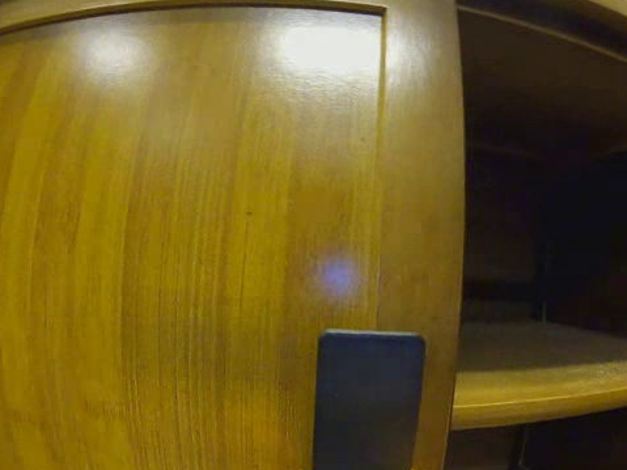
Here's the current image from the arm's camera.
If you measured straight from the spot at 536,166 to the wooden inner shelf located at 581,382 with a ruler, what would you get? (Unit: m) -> 0.406 metres.
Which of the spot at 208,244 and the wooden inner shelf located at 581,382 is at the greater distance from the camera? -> The wooden inner shelf located at 581,382.
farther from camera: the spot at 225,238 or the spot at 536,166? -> The spot at 536,166.
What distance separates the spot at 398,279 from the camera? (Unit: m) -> 0.154 metres.
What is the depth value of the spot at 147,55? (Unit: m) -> 0.153 metres.
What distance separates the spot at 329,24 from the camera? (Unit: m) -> 0.158 metres.
